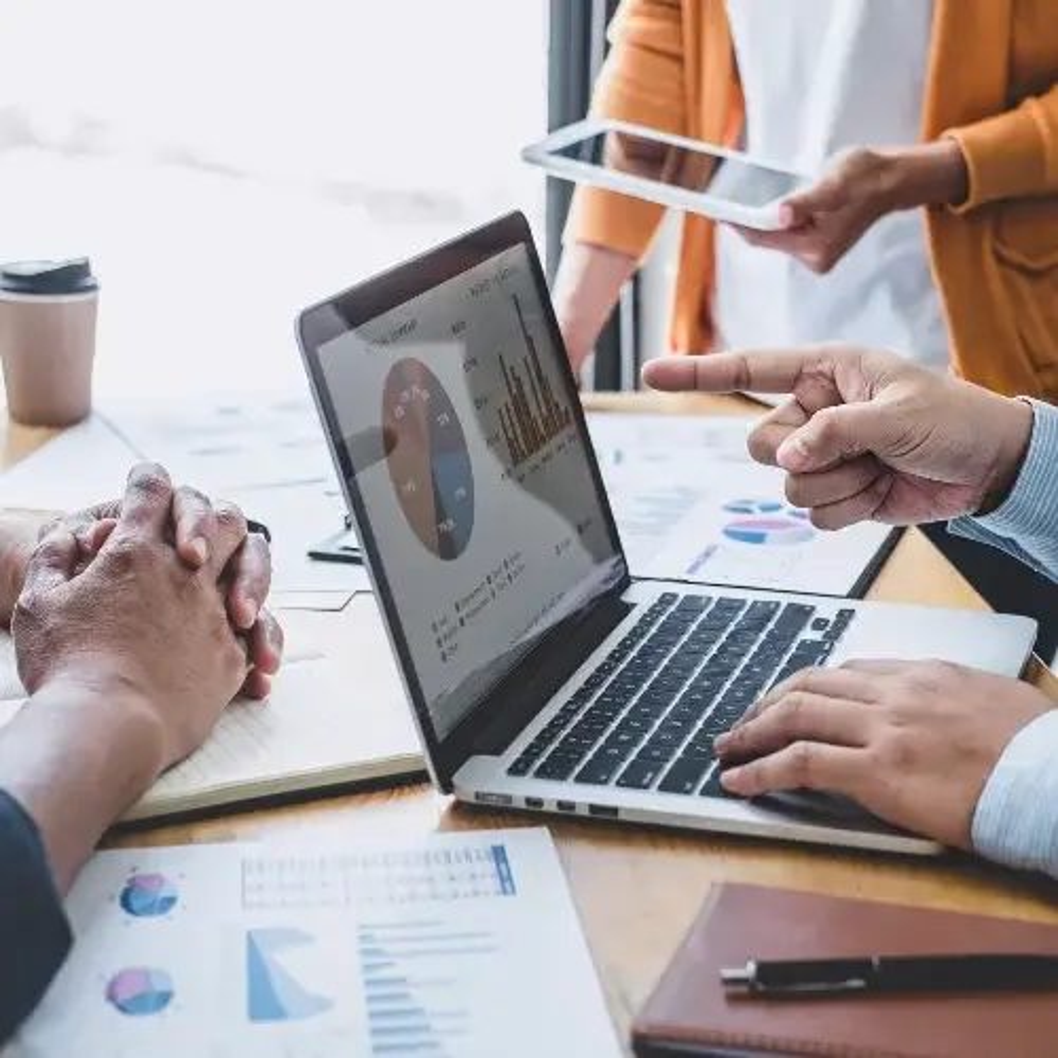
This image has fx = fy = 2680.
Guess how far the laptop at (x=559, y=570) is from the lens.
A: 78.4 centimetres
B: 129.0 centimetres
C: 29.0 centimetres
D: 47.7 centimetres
B
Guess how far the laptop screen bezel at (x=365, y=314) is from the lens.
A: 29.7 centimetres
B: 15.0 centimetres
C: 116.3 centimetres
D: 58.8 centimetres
C
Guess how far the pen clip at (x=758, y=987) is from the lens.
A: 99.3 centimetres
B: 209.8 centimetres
A
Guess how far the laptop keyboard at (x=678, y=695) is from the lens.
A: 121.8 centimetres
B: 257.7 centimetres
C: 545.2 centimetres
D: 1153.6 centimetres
A
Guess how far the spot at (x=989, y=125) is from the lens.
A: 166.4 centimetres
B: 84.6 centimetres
A
